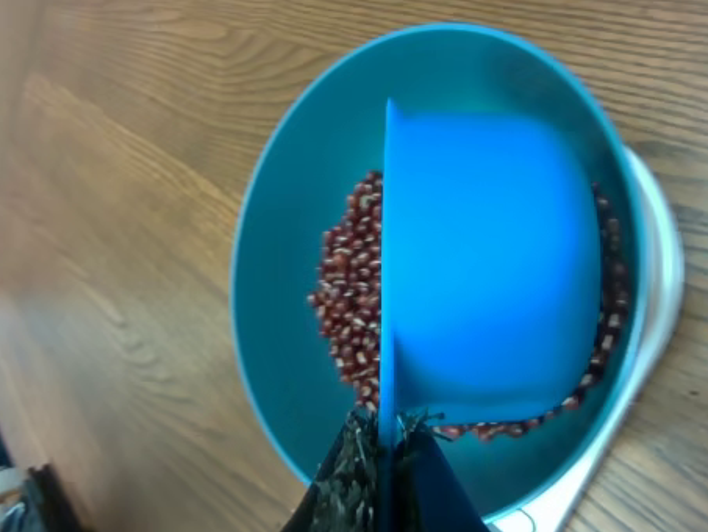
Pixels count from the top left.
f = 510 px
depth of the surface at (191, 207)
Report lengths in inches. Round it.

17 in

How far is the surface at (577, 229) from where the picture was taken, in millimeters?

102 mm

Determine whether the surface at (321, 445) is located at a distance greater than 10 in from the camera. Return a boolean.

false

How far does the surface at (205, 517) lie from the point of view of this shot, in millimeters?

390 mm

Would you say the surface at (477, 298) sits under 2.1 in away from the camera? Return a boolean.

false

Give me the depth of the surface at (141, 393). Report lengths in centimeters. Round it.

47 cm

